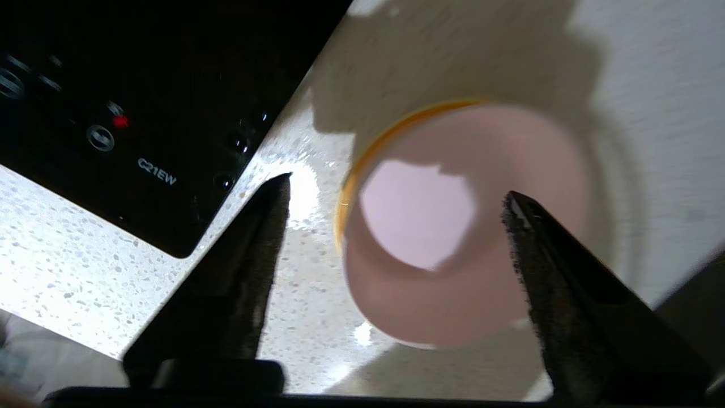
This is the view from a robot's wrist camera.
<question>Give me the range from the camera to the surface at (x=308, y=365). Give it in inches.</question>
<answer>About 10.5 in.</answer>
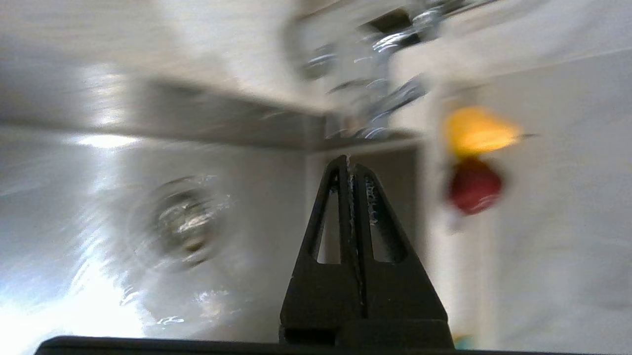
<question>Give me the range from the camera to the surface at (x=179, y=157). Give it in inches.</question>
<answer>About 17.3 in.</answer>
